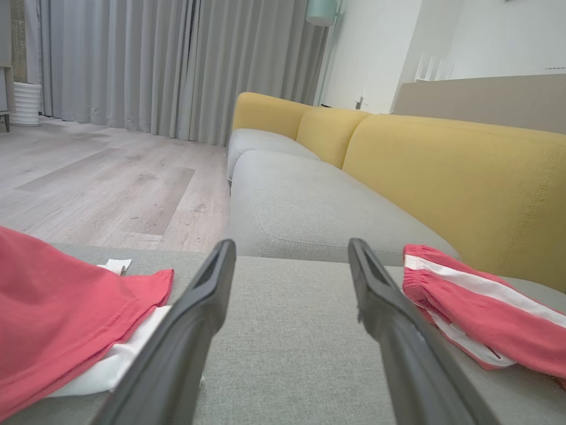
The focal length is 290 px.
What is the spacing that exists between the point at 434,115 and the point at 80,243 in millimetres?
1671

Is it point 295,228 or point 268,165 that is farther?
point 268,165

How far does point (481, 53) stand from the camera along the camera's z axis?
1542 mm

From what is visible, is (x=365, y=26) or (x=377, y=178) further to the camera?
(x=365, y=26)

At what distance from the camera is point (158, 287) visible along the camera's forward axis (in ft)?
0.943

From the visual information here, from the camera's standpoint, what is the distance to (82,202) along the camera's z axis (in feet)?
4.363

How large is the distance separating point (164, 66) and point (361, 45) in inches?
83.65

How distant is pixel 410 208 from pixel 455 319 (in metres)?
0.812

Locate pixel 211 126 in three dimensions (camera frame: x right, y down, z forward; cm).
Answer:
(-85.6, -103.4, 351.7)

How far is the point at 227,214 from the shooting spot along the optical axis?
1546mm

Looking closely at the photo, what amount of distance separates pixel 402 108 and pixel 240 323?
5.953ft

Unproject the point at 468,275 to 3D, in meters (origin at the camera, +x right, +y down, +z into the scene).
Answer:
(0.197, 0.067, 0.295)

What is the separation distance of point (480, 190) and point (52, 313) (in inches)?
35.49

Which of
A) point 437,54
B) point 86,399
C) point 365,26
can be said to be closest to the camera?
point 86,399

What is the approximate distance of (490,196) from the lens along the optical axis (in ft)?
2.385

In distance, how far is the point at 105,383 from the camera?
0.176 m

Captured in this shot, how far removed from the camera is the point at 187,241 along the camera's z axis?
3.881 feet

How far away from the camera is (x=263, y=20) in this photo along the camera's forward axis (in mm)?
3245

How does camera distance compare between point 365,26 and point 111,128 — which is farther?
point 111,128

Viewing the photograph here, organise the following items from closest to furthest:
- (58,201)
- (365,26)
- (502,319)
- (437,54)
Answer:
(502,319) < (58,201) < (437,54) < (365,26)

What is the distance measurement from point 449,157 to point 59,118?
12.683 ft

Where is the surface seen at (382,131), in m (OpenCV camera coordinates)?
(0.464, -0.375, 1.337)

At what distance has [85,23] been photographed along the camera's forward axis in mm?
2972
